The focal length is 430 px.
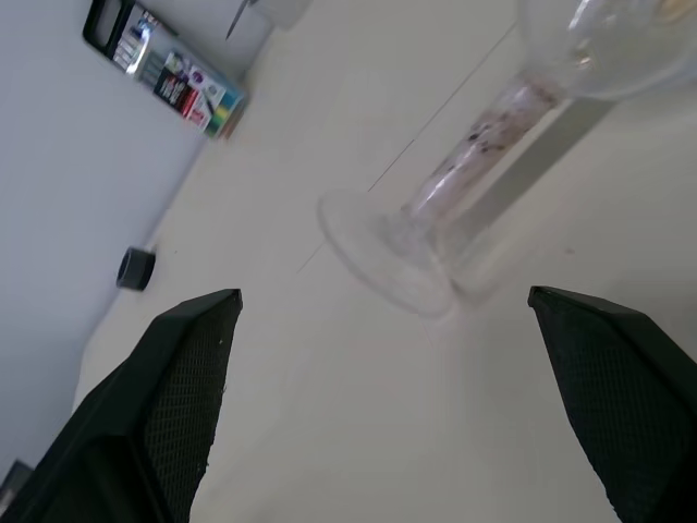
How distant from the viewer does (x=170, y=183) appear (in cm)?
67.0

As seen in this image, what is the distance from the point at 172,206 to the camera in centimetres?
67.1

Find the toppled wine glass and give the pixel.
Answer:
[464,166]

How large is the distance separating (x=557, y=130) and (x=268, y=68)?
0.418 meters

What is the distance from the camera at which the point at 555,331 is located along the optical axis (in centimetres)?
9.1

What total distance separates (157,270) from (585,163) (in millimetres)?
594

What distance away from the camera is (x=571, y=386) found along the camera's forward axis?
8.5 centimetres

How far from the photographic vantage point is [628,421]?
0.068m

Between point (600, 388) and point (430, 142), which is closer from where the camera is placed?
point (600, 388)

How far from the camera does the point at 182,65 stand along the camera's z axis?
1.620 ft

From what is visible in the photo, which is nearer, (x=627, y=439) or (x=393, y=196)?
(x=627, y=439)

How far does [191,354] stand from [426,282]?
0.436 ft

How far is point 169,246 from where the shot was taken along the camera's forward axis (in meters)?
0.604

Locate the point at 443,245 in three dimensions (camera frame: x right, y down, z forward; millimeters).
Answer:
(44, -7, 187)

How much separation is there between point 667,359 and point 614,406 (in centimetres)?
1.2

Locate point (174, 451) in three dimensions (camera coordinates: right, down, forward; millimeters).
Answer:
(-25, 29, 64)

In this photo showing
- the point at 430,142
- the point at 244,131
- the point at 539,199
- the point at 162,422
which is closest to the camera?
the point at 162,422

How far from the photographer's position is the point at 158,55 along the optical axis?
499mm
